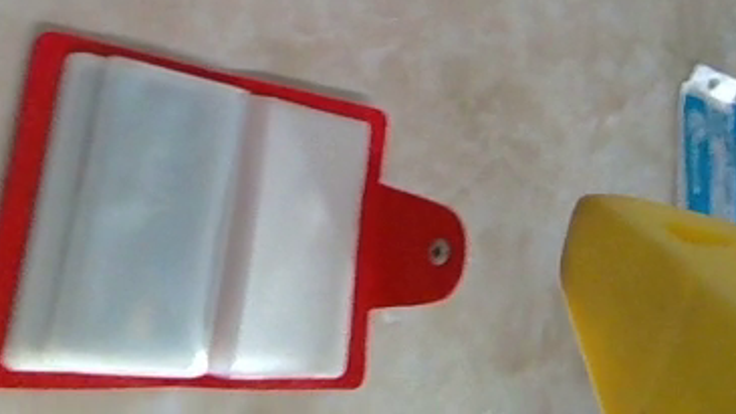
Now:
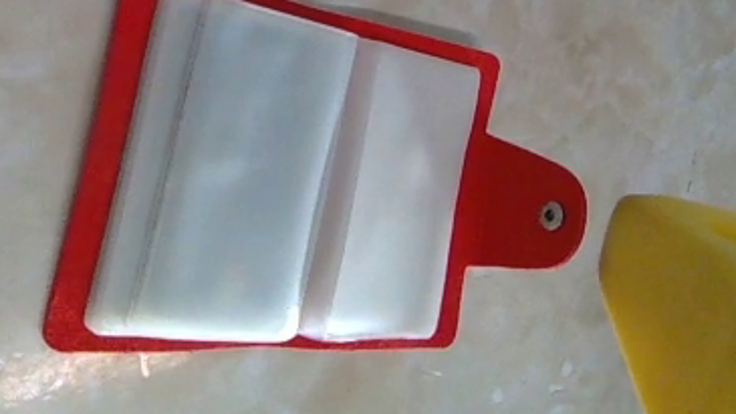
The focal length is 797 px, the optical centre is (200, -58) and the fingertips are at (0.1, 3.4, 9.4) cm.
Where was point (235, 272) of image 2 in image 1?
[143, 309]
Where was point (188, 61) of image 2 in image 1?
[91, 116]
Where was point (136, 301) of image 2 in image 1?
[49, 337]
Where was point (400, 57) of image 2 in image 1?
[291, 111]
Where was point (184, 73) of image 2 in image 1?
[87, 127]
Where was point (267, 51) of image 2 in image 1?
[163, 106]
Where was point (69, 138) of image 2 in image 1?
out of view
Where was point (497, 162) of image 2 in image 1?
[390, 208]
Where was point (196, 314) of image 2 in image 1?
[107, 349]
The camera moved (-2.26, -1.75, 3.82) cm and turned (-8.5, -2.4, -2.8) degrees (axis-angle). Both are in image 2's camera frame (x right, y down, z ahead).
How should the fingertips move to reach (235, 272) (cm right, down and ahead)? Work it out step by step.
Match in image 1: (143, 309)
Lens distortion: small
Corrected for the turn = (143, 309) rotated by (8.5, 2.4, 2.8) degrees = (165, 171)
Disparity in y = 171 - 272 = -101 px
Pixels from centre = 171 - (-58) = 229 px
Depth = (focal length * move down - pixels from centre * move ahead) / disparity = (797 * (-1.75) - 229 * 3.82) / (-101) = (-1394.75 - 874.78) / (-101) = -2269.53 / (-101) = 22.5 cm
Right of the camera = (x - centre x) * depth / focal length = (235 - 200) * 22.5 / 797 = 1.0 cm
Down from the camera = (y - centre y) * depth / focal length = (272 - (-58)) * 22.5 / 797 = 9.3 cm
Offset = (right, down, depth) - fingertips = (1.0, 9.3, 22.5) - (0.1, 3.4, 9.4) = (0.9, 5.9, 13.1) cm
Between the fingers? no
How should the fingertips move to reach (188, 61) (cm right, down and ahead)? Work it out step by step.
Match in image 1: (91, 116)
Lens distortion: small
Corrected for the turn = (91, 116) rotated by (8.5, 2.4, 2.8) degrees = (121, -10)
Disparity in y = -10 - 61 = -71 px
Pixels from centre = -10 - (-58) = 48 px
Depth = (focal length * move down - pixels from centre * move ahead) / disparity = (797 * (-1.75) - 48 * 3.82) / (-71) = (-1394.75 - 183.36) / (-71) = -1578.11 / (-71) = 22.2 cm
Right of the camera = (x - centre x) * depth / focal length = (188 - 200) * 22.2 / 797 = -0.3 cm
Down from the camera = (y - centre y) * depth / focal length = (61 - (-58)) * 22.2 / 797 = 3.3 cm
Offset = (right, down, depth) - fingertips = (-0.3, 3.3, 22.2) - (0.1, 3.4, 9.4) = (-0.4, -0.1, 12.8) cm
Between the fingers? no
